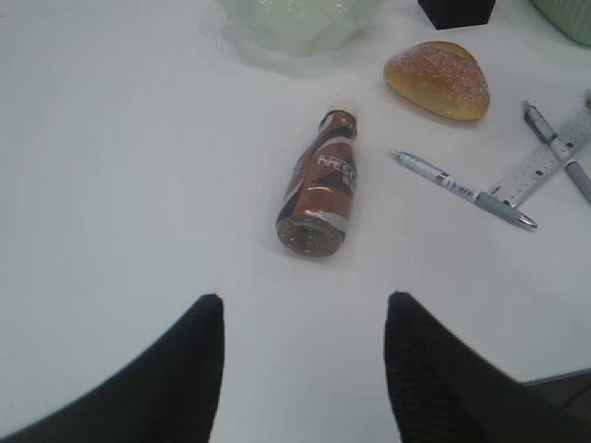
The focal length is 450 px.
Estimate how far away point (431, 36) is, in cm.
58.3
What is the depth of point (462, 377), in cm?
7.9
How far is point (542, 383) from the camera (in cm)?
33.5
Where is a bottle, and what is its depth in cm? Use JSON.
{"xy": [319, 189], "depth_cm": 36.4}
